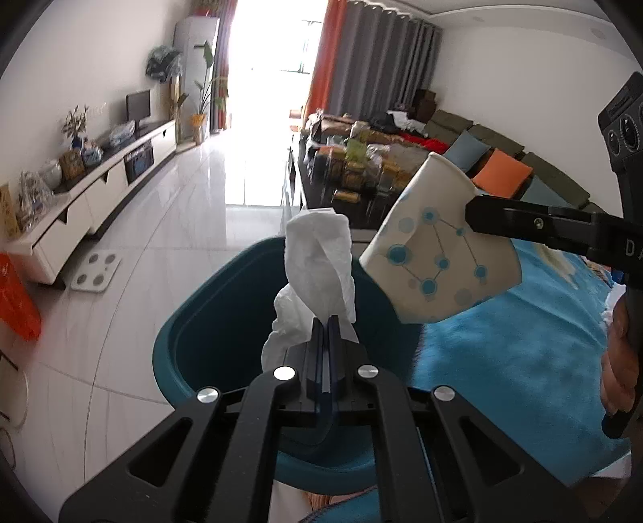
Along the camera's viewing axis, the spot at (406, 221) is 6.0 inches out.
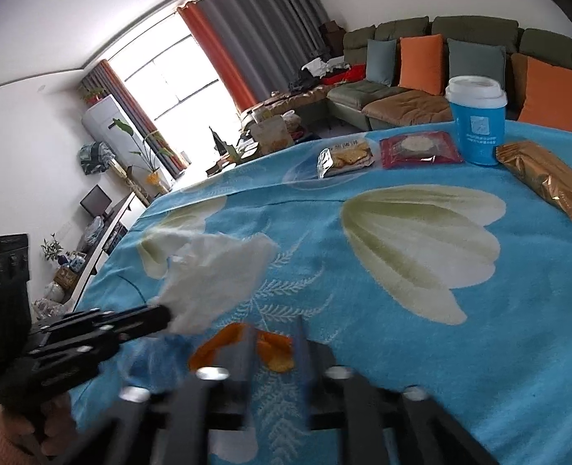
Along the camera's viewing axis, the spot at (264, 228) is 9.1 inches out.
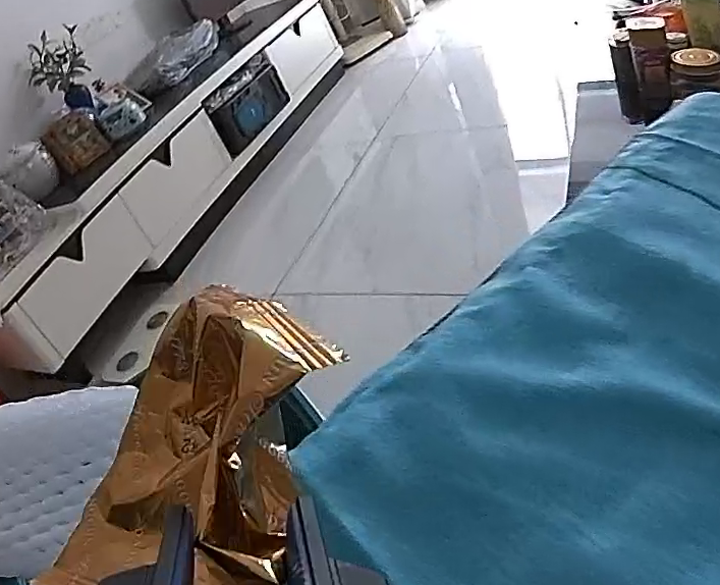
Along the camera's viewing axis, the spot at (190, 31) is 86.3 inches out.
